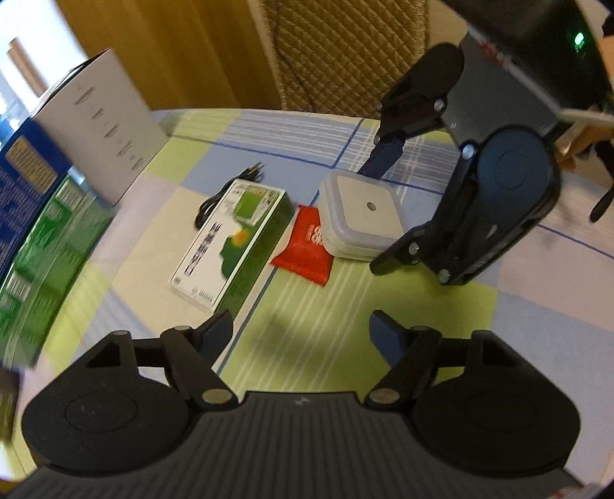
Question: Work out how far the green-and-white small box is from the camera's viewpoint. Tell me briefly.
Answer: 8.1 in from the camera.

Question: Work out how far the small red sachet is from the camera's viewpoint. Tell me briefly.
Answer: 8.5 in from the camera.

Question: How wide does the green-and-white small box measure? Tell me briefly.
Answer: Probably around 2.4 in.

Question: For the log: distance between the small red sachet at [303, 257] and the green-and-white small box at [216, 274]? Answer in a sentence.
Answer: My estimate is 2.6 in.

